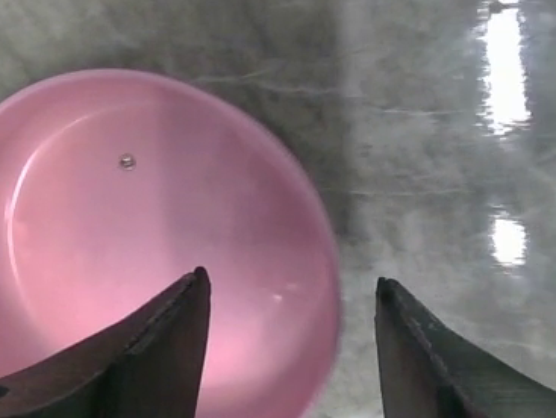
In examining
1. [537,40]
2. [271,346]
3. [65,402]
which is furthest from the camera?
[271,346]

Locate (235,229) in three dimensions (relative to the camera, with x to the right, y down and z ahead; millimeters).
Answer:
(-12, 6, 174)

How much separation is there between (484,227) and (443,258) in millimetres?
15

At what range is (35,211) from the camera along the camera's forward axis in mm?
174

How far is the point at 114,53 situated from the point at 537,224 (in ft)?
0.423

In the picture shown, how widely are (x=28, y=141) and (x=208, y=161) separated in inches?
1.89

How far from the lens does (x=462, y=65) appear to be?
155 millimetres

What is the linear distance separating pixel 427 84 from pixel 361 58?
19mm

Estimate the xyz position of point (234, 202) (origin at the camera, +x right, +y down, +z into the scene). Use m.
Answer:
(-0.012, -0.002, 0.172)

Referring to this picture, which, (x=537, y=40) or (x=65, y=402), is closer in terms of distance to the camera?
(x=65, y=402)

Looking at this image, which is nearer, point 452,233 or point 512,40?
point 512,40

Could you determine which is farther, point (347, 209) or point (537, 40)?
point (347, 209)

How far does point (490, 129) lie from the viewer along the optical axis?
0.528ft

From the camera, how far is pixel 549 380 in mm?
189

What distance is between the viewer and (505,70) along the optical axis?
15.5 centimetres

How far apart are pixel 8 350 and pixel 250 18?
11.8cm

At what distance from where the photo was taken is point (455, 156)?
165 millimetres

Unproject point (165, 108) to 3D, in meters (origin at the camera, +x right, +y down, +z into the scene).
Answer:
(-0.030, -0.027, 0.163)

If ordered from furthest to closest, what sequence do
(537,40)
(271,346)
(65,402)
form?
(271,346) > (537,40) > (65,402)

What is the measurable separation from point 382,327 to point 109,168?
8.8 centimetres

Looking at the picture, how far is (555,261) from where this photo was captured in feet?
0.569

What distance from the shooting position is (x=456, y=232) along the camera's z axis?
17.3 centimetres

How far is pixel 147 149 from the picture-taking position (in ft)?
0.550
